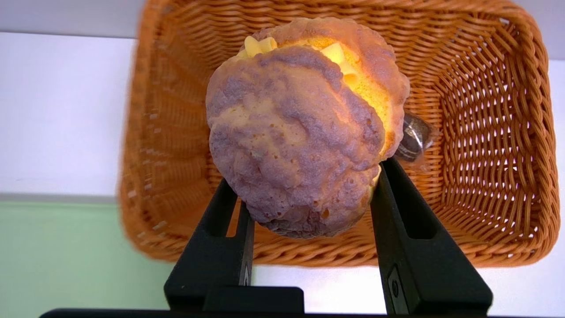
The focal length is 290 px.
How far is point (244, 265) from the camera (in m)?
0.09
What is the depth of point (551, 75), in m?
0.31
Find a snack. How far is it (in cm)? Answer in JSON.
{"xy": [306, 95], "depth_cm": 8.3}
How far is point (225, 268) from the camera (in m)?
0.08
